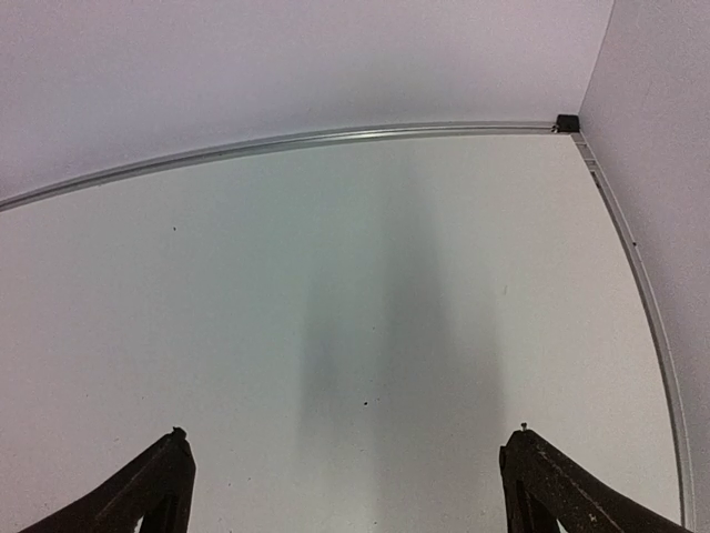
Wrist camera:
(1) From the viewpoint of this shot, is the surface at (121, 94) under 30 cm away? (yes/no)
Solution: no
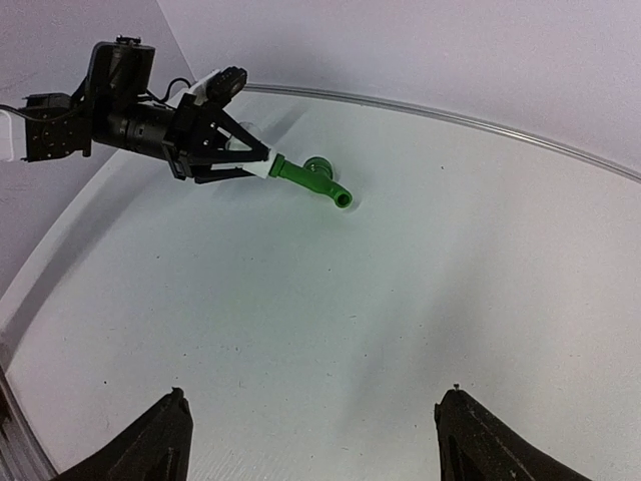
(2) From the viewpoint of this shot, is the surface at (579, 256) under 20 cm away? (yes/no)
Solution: no
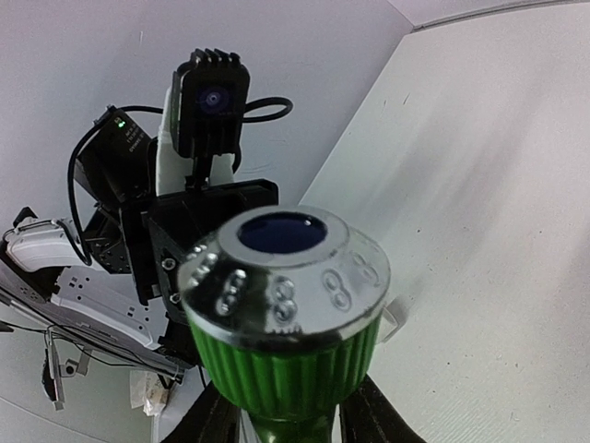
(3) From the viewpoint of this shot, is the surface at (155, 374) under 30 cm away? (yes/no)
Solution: no
